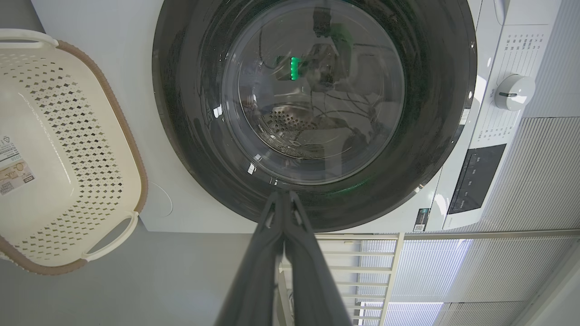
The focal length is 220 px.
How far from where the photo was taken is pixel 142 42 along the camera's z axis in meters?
0.322

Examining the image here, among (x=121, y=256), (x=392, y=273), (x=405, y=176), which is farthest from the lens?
(x=392, y=273)

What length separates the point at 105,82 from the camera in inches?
12.93

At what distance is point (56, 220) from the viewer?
34.5 centimetres

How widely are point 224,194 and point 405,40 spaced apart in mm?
359

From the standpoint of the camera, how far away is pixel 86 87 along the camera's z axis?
32.5 centimetres

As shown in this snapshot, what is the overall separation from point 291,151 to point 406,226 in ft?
0.922

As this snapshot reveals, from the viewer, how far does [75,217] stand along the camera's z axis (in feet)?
1.157

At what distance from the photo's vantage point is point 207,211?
18.80 inches

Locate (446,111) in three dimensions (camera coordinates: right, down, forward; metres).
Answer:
(0.211, -0.063, 0.290)

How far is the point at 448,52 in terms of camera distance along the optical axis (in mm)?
260

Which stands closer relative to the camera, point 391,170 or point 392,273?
point 391,170

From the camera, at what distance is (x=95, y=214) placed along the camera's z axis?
0.359 meters

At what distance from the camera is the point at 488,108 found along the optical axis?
31.8 cm

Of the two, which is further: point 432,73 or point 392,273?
point 392,273

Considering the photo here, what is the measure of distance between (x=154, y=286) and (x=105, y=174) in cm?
36.8

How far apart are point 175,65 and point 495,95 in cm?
46.2

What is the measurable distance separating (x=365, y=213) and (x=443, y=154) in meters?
0.152

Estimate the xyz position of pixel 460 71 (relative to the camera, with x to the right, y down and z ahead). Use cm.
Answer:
(20.9, -10.7, 26.1)

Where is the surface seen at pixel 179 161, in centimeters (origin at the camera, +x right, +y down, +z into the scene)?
(-21.1, 0.7, 42.2)

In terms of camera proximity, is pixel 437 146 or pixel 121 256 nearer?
pixel 437 146

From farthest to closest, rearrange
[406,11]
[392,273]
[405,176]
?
1. [392,273]
2. [405,176]
3. [406,11]

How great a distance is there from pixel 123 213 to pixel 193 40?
303 millimetres
